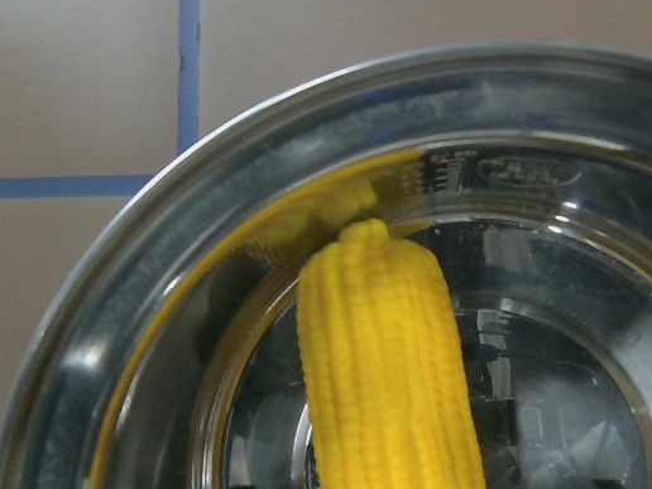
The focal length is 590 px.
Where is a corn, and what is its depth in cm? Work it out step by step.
Location: (401, 470)
Edges: (313, 423), (467, 399)
Apparent size = √((467 − 313)² + (423 − 399)²) = 156 px
Actual size ≈ 4.8 cm
Distance from the camera = focal length × actual size ÷ apparent size = 590 × 4.8 ÷ 156 = 18.2 cm
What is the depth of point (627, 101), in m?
0.134
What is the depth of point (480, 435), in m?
0.224
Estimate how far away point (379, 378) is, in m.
0.169
